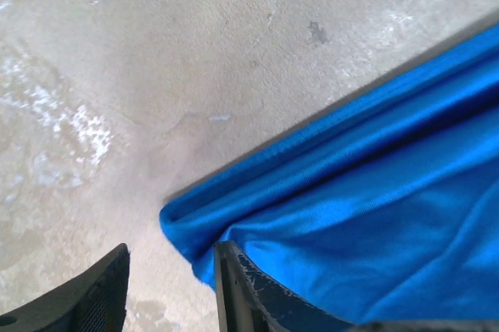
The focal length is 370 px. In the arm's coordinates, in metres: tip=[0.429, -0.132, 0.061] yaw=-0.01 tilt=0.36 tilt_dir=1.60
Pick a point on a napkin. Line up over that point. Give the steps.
Napkin: at (408, 234)
Going straight down, the gripper lands at: (182, 201)
Error right in the picture ≈ 0.116 m
Error up in the picture ≈ -0.017 m
Picture right, in the arm's axes = (cos(yaw), sin(yaw)) = (cos(-0.01), sin(-0.01)) = (1.000, -0.010)
Picture up, in the arm's axes = (-sin(yaw), cos(yaw)) = (0.010, 1.000)
Move = error right * picture right + error up * picture up = 0.116 * (1.000, -0.010) + (-0.017) * (0.010, 1.000) = (0.116, -0.018) m
Target = tip + move = (0.429, -0.132) + (0.116, -0.018) = (0.545, -0.150) m
Distance to move = sqrt(0.116^2 + (-0.018)^2) = 0.117 m
Lined up to begin with (within 0.02 m)? 0.117 >= 0.02, so no
